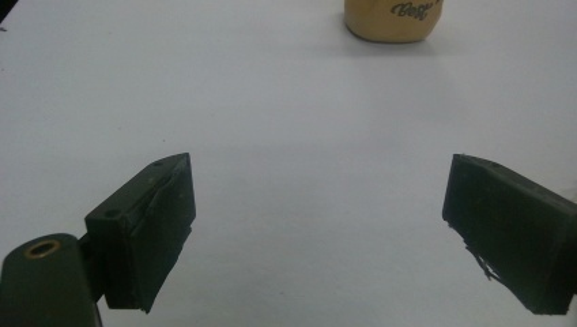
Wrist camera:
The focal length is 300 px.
[request] At what distance from the camera does point 395,145 appear?
[A] 189 mm
[B] 96 mm
[C] 373 mm
[D] 735 mm
[reply] [A]
[request] At what distance from the camera does point 22,188 appear?
[A] 148 mm
[B] 80 mm
[reply] [A]
[request] At what distance from the camera does point 240,210 appear?
[A] 216 mm
[B] 309 mm
[C] 151 mm
[D] 105 mm
[reply] [C]
[request] At what distance from the camera does point 53,228 appear?
[A] 68 mm
[B] 137 mm
[reply] [B]
